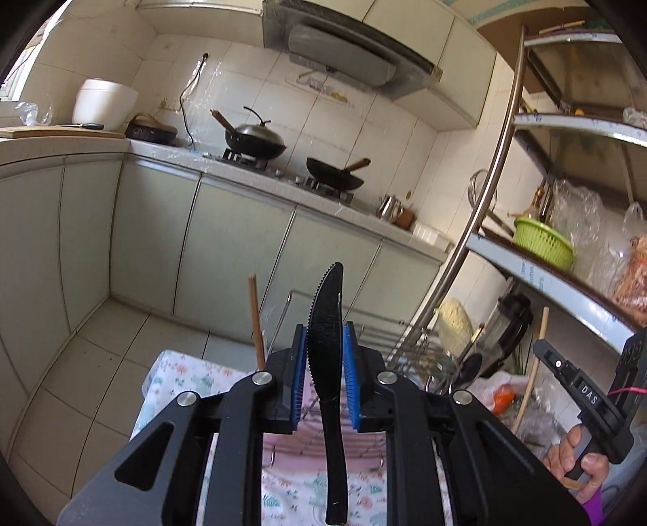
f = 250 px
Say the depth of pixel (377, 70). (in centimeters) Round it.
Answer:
Approximately 99 centimeters.
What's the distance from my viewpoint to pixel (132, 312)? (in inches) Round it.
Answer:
The depth is 37 inches.
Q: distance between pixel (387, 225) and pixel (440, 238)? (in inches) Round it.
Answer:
~12 inches
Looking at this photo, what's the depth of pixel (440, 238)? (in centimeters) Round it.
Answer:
It's 109 centimeters away.
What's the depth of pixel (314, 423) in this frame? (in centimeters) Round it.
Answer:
It's 33 centimeters away.
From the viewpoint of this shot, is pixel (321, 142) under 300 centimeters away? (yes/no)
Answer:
yes
